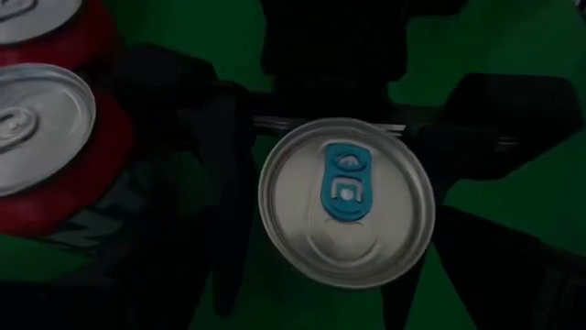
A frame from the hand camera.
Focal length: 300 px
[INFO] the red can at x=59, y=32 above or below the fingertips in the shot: above
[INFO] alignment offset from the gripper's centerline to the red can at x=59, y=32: left by 10.9 centimeters; up by 6.7 centimeters
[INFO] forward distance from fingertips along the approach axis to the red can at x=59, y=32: 3.8 centimeters
